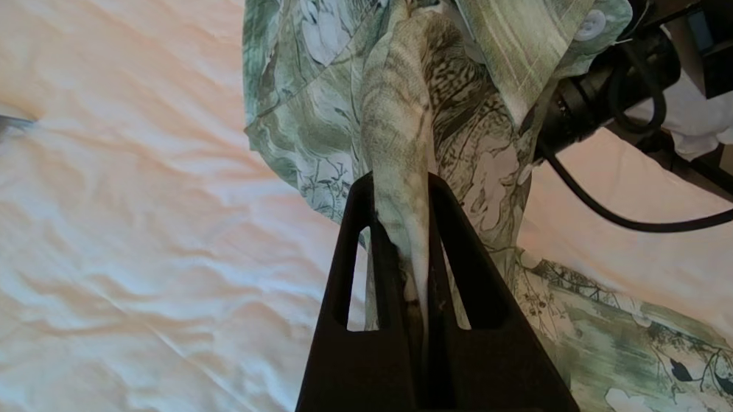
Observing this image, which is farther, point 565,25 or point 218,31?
point 218,31

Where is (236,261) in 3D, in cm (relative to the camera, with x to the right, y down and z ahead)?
(-12.9, 5.5, 47.5)

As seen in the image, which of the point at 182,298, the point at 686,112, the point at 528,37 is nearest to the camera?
the point at 528,37

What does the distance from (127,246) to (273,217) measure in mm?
145

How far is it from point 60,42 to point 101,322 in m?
0.37

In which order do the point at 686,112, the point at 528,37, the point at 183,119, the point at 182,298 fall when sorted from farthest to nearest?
1. the point at 686,112
2. the point at 183,119
3. the point at 182,298
4. the point at 528,37

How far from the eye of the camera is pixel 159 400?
404 millimetres

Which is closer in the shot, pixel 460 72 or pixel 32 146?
pixel 460 72

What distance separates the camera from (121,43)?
596 mm

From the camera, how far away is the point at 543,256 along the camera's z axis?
52.0 cm

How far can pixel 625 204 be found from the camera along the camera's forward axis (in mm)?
581

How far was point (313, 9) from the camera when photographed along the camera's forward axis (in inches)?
5.70

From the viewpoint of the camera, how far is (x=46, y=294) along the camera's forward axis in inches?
17.17

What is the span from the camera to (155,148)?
52.8 centimetres

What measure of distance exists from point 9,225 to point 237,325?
0.820ft

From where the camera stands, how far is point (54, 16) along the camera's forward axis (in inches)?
23.82

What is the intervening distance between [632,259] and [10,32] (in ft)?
2.59

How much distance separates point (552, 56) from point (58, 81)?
1.974 feet

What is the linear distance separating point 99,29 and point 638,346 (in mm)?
709

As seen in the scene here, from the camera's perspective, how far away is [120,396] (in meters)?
0.40

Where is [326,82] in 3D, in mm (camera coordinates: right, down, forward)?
(-13, -39, 154)

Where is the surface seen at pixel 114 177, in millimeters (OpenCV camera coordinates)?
(-267, -30, 503)

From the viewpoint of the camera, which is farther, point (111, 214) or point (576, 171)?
point (576, 171)
